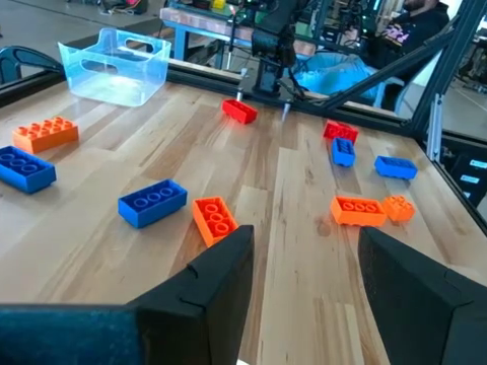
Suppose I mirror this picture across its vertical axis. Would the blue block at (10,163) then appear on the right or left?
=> Right.
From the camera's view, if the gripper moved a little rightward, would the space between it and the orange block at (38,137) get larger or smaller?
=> Larger.
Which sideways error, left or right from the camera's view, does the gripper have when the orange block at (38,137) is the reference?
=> Right.
